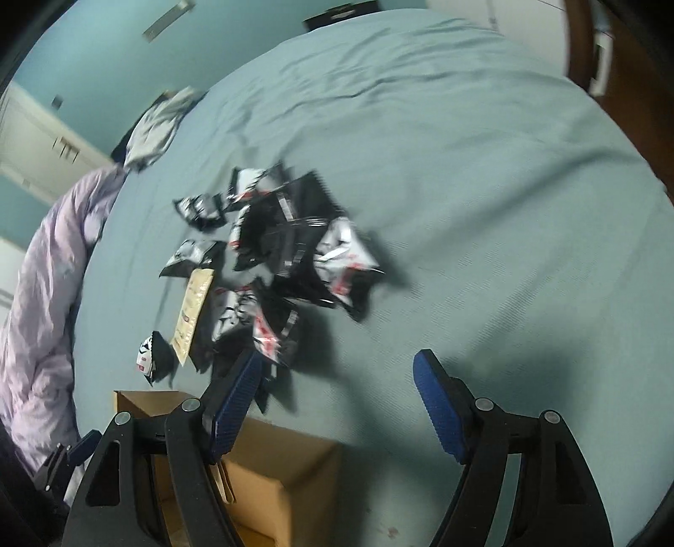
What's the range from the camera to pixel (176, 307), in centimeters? The depth is 25.0 cm.
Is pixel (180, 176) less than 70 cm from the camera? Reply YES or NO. YES
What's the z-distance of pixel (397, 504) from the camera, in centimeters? Depth: 12.7 cm.
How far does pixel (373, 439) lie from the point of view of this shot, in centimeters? I'd say 14.9 cm.
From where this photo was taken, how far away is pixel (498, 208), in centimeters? The camera is 15.9 cm from pixel (498, 208).
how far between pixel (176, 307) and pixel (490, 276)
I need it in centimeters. About 30.0 cm.
